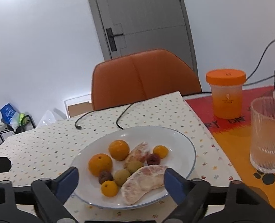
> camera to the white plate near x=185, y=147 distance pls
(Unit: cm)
Close to 29.3cm.
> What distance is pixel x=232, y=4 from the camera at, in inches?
About 32.9in.
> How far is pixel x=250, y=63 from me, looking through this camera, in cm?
That's 87.9cm.
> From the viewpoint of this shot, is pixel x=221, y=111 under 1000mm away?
Yes.
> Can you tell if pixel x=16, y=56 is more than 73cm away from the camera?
Yes.
